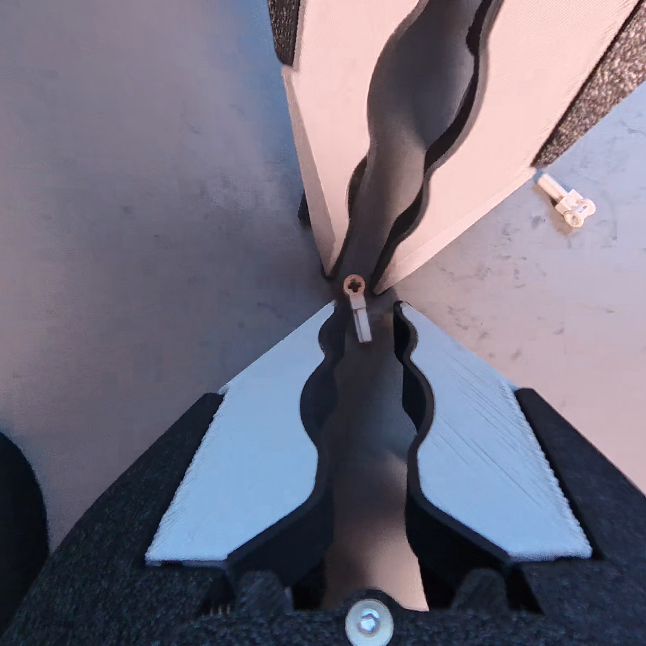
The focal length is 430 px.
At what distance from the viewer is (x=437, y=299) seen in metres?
0.155

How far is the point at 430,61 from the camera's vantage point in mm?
170

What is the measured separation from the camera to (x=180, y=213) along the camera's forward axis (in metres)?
0.166

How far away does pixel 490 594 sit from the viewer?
0.053 m

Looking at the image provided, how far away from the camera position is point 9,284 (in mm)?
166

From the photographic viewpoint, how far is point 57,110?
176mm

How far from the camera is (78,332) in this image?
0.162 metres

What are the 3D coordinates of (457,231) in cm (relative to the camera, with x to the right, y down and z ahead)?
(4.1, -2.7, 12.5)

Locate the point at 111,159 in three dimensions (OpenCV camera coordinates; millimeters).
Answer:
(-74, -58, 171)

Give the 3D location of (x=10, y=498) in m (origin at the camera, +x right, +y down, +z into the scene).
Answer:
(-0.094, 0.055, 0.143)

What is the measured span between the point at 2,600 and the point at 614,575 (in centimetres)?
16.3

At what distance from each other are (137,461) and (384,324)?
0.096m

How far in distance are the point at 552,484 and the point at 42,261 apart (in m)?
0.175

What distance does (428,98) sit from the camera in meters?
0.168

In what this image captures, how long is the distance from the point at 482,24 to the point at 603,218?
10.2 cm

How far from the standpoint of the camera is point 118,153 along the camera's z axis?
172mm
